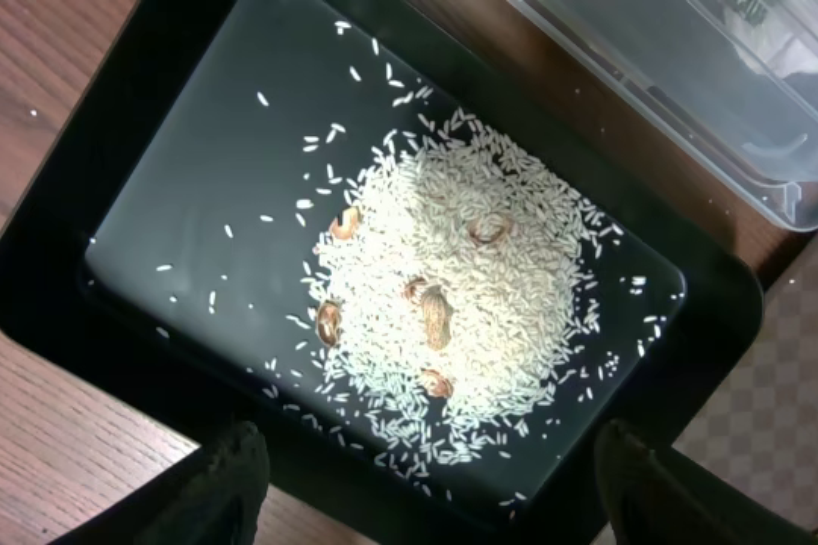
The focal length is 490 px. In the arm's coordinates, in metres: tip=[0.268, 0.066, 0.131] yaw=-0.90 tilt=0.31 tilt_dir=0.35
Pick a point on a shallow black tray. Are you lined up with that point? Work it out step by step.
Shallow black tray: at (35, 279)
Spot straight below the gripper: (396, 299)
Gap right in the picture ≈ -0.148 m
Gap up in the picture ≈ 0.013 m
Picture right, in the arm's axes = (cos(yaw), sin(yaw)) = (cos(-0.90), sin(-0.90)) = (0.622, -0.783)
Picture up, in the arm's axes = (-sin(yaw), cos(yaw)) = (0.783, 0.622)
Move = gap right × picture right + gap up × picture up = -0.148 × (0.622, -0.783) + 0.013 × (0.783, 0.622) = (-0.082, 0.124) m
Goal = tip + move = (0.268, 0.066) + (-0.082, 0.124) = (0.186, 0.190) m
Length of the move = √((-0.082)² + 0.124²) = 0.149 m
Lined up (within 0.02 m)? 0.149 ≥ 0.02, so no
